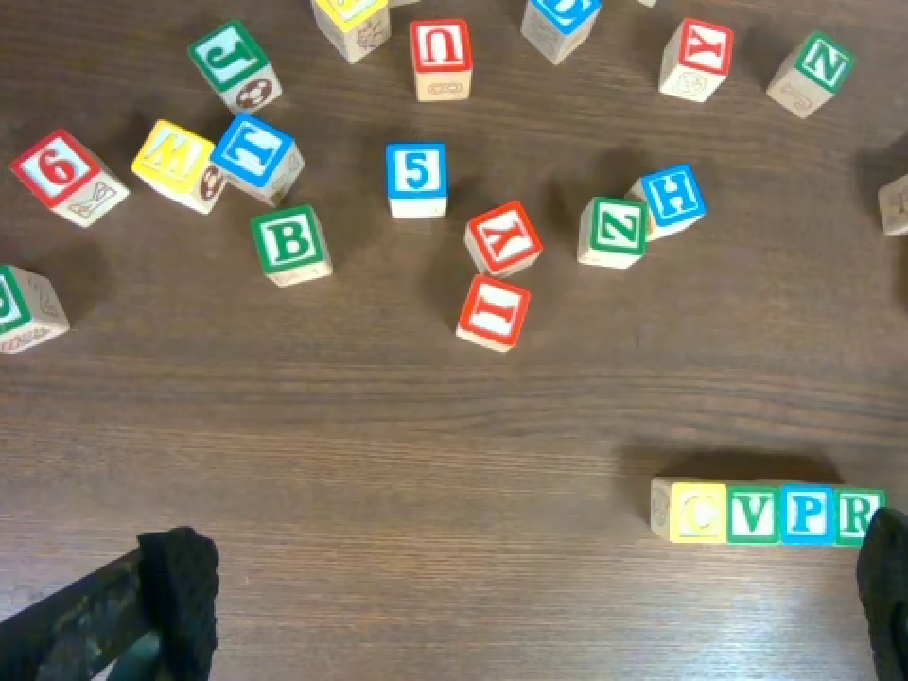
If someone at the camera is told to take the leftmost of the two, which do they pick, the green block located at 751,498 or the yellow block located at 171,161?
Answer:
the yellow block
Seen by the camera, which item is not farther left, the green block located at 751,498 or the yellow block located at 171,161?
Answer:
the green block
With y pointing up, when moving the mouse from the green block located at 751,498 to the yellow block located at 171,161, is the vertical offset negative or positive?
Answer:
positive
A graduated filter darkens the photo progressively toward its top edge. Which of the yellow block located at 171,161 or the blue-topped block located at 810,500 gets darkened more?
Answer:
the yellow block
